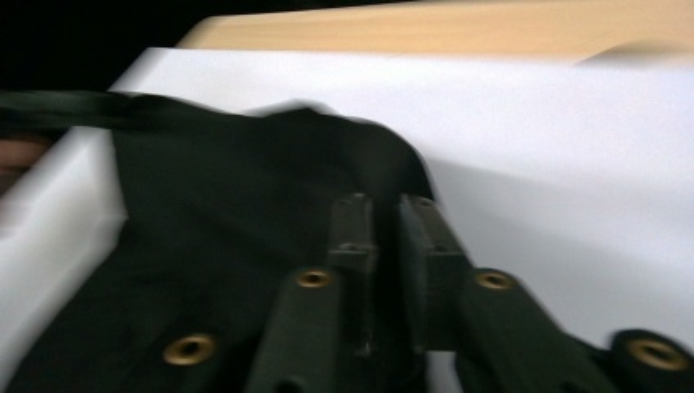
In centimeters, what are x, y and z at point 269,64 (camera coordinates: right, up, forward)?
(-7.9, 13.4, 36.2)

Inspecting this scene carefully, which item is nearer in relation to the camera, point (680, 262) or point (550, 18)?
point (680, 262)

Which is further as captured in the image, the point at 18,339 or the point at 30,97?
the point at 18,339

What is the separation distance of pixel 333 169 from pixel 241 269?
0.081 m

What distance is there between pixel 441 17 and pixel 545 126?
0.180m

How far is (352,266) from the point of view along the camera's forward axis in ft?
0.243

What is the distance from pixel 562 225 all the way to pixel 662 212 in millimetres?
37

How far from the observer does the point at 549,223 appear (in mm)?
166

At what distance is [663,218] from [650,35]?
0.146m

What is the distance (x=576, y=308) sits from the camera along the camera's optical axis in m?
0.144

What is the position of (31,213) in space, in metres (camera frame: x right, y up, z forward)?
(-0.368, -0.020, 0.413)

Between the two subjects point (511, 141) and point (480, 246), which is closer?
point (480, 246)

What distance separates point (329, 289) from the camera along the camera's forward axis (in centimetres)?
6.5

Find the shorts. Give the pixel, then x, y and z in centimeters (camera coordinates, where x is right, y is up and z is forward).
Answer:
[246,213], at (-6.2, -1.1, 22.2)

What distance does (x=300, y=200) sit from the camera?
21.0 centimetres

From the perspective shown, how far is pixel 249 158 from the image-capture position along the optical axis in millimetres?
235

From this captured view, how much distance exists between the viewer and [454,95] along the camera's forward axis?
0.767ft

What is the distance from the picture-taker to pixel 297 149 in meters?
0.222
